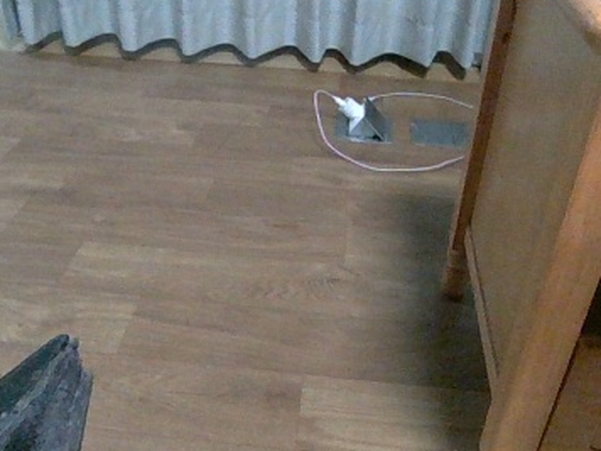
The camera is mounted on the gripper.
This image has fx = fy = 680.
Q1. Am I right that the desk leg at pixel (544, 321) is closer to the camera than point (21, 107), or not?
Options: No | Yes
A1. Yes

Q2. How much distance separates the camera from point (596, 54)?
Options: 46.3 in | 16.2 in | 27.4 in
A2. 16.2 in

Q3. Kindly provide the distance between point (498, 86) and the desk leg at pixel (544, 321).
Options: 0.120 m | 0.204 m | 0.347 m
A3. 0.347 m

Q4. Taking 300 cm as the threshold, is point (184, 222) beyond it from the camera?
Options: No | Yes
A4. No

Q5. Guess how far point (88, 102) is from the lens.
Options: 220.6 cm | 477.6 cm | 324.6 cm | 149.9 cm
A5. 149.9 cm

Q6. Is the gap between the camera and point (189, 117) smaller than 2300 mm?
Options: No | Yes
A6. Yes

